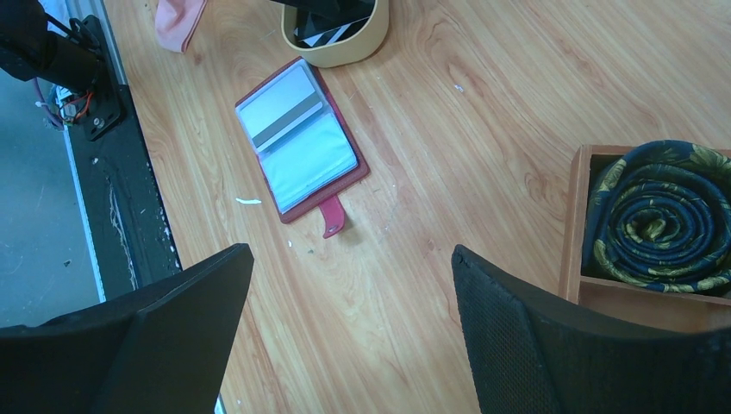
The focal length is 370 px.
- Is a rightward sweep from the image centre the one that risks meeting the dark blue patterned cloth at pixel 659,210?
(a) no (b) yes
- (b)
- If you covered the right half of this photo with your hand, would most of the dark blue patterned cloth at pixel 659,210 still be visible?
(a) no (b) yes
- (a)
